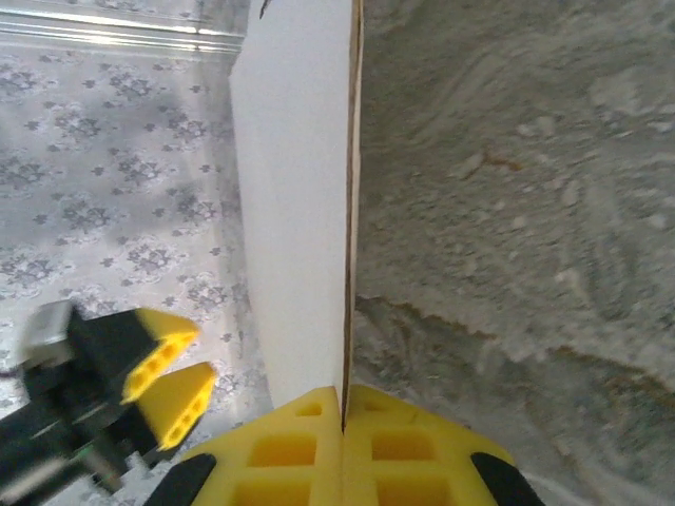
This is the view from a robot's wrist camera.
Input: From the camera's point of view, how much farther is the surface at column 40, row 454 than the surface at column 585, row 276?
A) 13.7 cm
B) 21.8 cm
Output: A) 13.7 cm
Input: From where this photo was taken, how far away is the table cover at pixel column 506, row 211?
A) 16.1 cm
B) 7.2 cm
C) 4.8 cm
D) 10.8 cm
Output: D) 10.8 cm
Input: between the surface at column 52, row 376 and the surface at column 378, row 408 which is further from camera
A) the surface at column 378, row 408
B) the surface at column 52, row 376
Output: B) the surface at column 52, row 376
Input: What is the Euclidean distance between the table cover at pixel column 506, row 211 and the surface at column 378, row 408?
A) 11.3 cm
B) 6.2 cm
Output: B) 6.2 cm
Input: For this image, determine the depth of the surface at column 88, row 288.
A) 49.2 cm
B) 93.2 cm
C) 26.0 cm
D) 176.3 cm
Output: A) 49.2 cm
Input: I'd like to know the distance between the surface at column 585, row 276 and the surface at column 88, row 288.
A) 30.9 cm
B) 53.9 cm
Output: B) 53.9 cm
